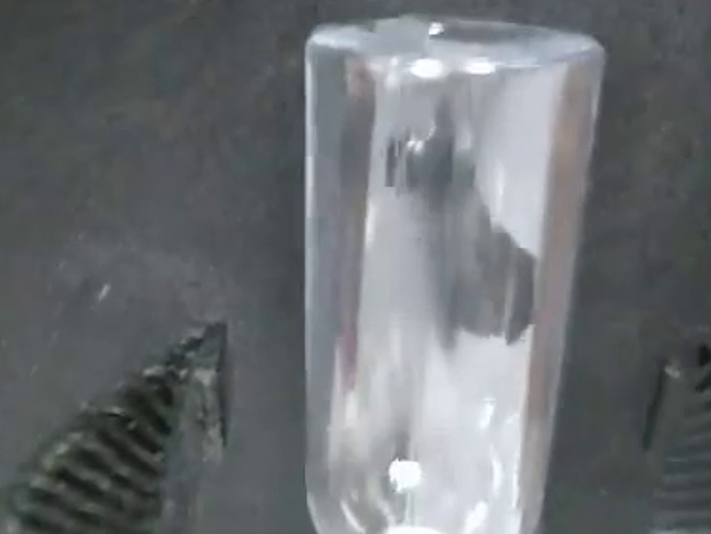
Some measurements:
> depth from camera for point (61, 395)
164 millimeters.
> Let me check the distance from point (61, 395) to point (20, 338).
14 millimeters.
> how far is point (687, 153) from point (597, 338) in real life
38 millimeters.
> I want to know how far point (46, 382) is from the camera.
162 millimeters.
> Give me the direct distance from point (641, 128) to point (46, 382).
117 millimeters.
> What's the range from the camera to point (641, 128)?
151 millimeters.
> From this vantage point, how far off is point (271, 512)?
177 millimeters.
